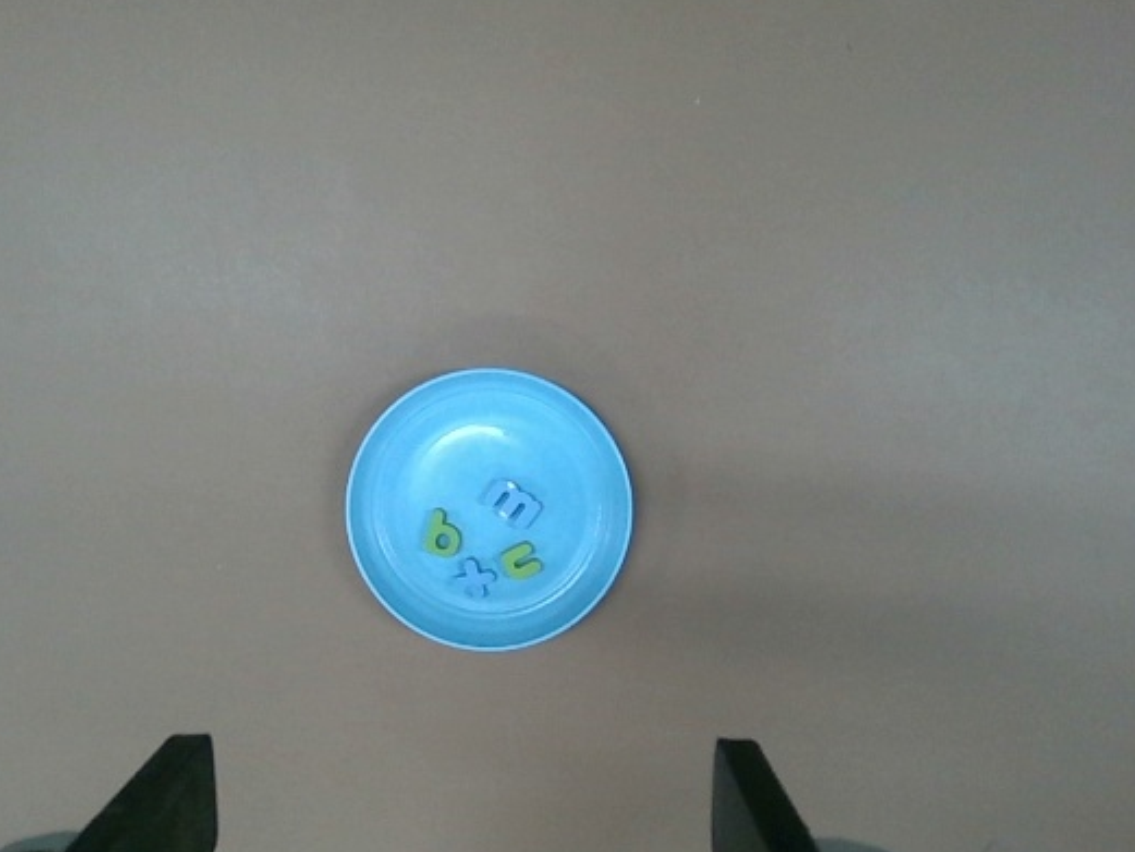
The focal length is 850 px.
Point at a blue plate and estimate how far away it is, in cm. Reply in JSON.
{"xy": [489, 500], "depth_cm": 60.9}
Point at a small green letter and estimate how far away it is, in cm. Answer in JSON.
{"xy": [445, 539], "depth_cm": 61.1}
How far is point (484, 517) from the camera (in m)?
0.610
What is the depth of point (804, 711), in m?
0.632
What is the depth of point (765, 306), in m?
0.599
